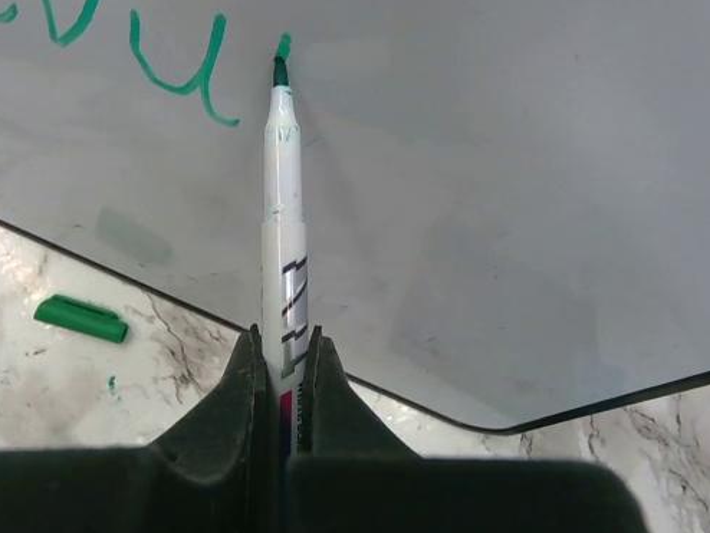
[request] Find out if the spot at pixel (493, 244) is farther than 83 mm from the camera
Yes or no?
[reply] Yes.
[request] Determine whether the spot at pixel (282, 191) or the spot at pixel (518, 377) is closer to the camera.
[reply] spot at pixel (282, 191)
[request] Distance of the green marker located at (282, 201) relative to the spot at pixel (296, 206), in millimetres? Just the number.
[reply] 3
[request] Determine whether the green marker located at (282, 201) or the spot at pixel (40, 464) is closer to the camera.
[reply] spot at pixel (40, 464)
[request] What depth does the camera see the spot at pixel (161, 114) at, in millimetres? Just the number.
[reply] 155
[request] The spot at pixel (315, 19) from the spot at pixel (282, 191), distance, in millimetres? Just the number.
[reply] 35
